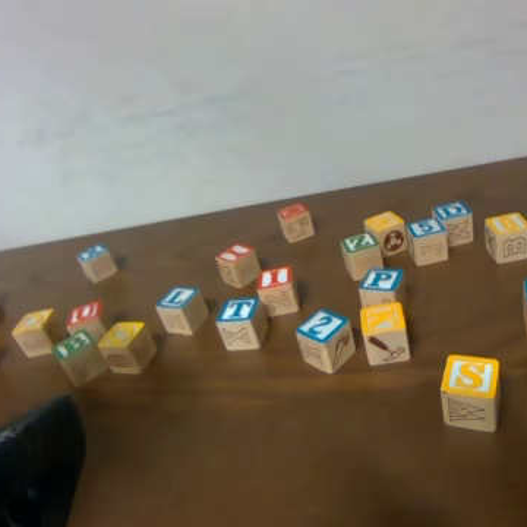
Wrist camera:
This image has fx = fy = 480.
* **end effector tip to the red-faced cube at (x=277, y=290) distance (inches):** 12.1
* **the block at (x=472, y=372) offset left or right (inches; use signs: + is right):** 3.5
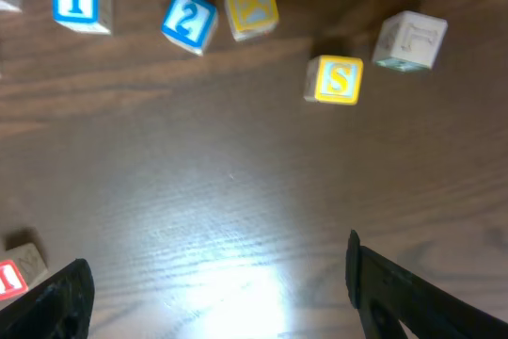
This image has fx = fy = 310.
* **end effector tip to the red-faced cube at (x=2, y=276) distance (inches):** 9.3
* **the block at (x=411, y=34) offset left or right (inches; use signs: + is right):** 5.2
